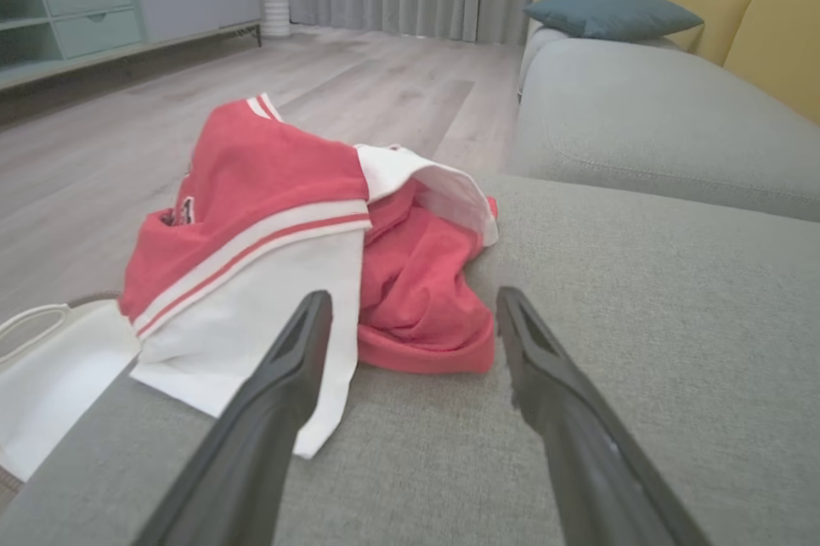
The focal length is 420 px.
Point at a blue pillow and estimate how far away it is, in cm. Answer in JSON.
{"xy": [618, 14], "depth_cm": 142.1}
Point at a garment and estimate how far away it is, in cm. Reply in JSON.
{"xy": [255, 241], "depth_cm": 21.3}
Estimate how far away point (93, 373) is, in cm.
56.1
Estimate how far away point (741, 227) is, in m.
0.362
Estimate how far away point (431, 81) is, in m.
2.237
